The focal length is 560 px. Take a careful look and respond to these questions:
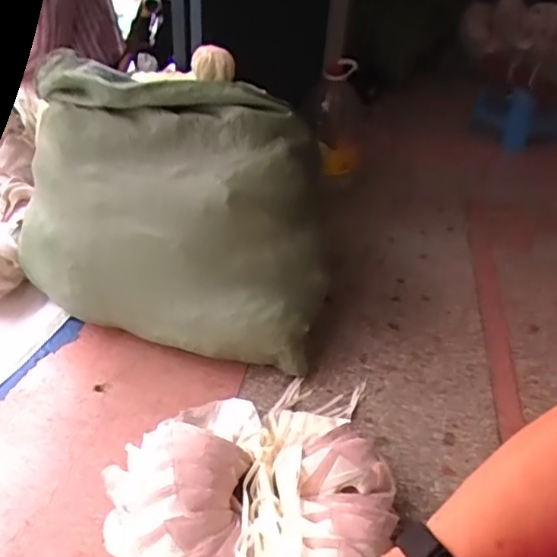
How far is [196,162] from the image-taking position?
1.083m

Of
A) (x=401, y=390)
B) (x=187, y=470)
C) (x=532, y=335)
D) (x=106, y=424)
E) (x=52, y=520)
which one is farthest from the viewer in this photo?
(x=532, y=335)

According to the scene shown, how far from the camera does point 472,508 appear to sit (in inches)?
13.00

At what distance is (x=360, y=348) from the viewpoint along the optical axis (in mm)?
1313

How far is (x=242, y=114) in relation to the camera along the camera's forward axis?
106.4 cm

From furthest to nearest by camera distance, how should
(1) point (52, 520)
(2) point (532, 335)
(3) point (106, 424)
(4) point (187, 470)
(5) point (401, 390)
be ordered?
(2) point (532, 335) > (5) point (401, 390) > (3) point (106, 424) > (1) point (52, 520) > (4) point (187, 470)

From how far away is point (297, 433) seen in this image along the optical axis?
1.017m

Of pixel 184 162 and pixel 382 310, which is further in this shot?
pixel 382 310

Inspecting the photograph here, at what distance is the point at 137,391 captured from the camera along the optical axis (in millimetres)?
1156

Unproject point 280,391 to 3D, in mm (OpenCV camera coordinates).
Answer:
(4, 243, 1202)

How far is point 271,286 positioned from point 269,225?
147 millimetres

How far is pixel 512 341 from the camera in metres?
1.391

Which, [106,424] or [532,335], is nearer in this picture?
[106,424]

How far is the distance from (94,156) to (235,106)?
318 millimetres

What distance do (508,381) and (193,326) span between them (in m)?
0.728

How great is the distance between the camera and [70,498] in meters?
0.961

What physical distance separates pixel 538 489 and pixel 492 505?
2.7 cm

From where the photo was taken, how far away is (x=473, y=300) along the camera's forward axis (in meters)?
1.516

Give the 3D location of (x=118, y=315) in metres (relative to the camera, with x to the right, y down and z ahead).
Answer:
(-0.330, 0.076, 1.152)

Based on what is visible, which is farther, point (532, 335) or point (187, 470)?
point (532, 335)

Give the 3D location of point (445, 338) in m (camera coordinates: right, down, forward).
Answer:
(0.413, 0.149, 1.379)

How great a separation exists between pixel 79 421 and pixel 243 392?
33.0 centimetres

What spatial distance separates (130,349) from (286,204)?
1.551 ft
